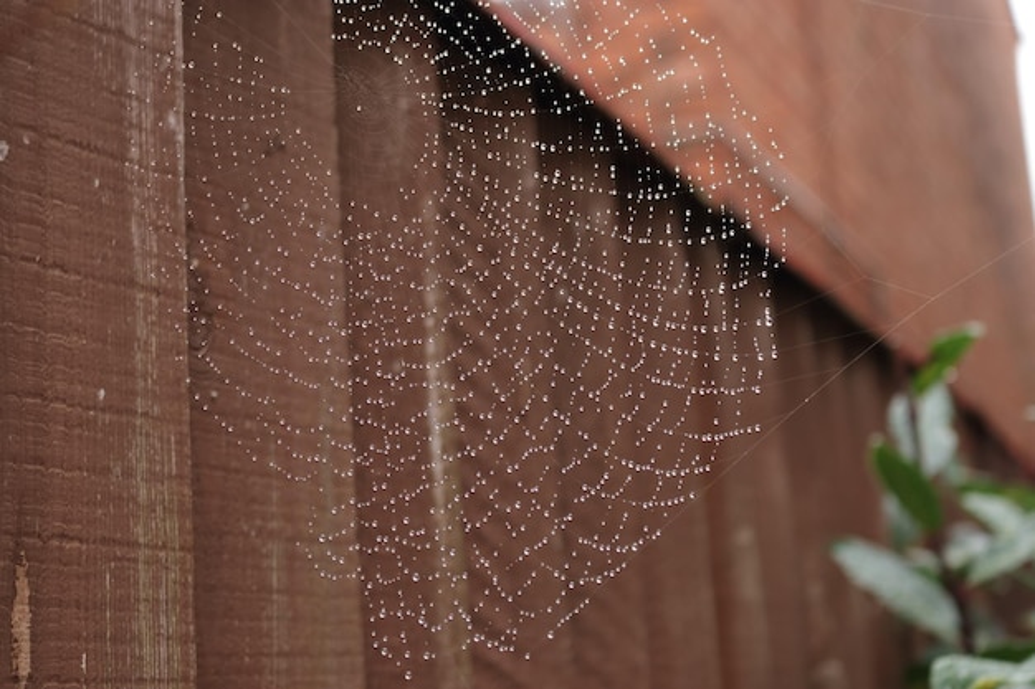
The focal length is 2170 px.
Tell me the distance between the camera and the green leaf at (898, 587).
Answer:
116.6 cm
